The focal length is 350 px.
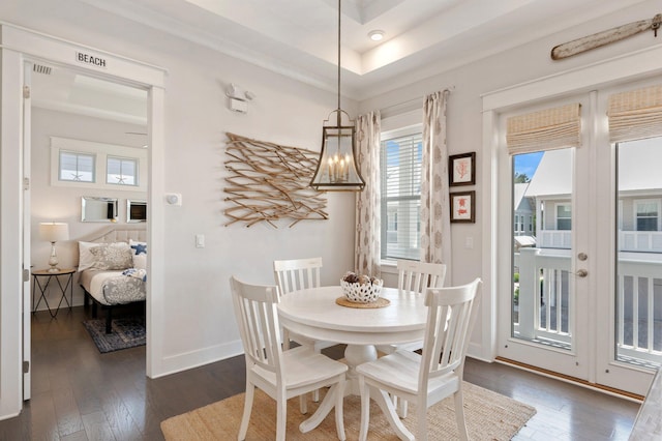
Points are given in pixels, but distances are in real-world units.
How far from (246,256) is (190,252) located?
1.83ft

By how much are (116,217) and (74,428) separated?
4.26m

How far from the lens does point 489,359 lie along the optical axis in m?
3.23

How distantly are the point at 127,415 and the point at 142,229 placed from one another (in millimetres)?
4233

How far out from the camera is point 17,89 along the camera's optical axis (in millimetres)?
2344

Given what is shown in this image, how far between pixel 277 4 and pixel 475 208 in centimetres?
257

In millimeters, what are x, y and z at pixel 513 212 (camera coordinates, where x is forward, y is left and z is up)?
(3242, -1674, 71)

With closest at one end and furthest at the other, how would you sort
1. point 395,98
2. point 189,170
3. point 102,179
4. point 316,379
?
1. point 316,379
2. point 189,170
3. point 395,98
4. point 102,179

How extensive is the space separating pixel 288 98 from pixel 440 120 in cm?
161

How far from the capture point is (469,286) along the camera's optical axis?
1.76 meters

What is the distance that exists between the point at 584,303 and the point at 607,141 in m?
1.27

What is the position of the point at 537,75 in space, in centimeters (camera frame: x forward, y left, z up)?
(298, -174, 122)

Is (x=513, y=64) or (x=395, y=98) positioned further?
(x=395, y=98)

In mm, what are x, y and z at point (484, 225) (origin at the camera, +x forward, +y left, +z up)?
(3281, -1426, -43)

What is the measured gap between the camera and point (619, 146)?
2676 millimetres

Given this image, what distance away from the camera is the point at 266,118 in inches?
143

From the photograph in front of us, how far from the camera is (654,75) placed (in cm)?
248

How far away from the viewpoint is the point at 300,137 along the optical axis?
3.91 m

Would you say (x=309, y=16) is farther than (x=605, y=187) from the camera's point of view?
Yes

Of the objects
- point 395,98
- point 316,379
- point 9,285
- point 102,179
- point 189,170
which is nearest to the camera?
point 316,379

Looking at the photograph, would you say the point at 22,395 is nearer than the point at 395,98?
Yes

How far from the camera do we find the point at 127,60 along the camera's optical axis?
2738mm

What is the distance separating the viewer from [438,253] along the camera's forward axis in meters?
3.52
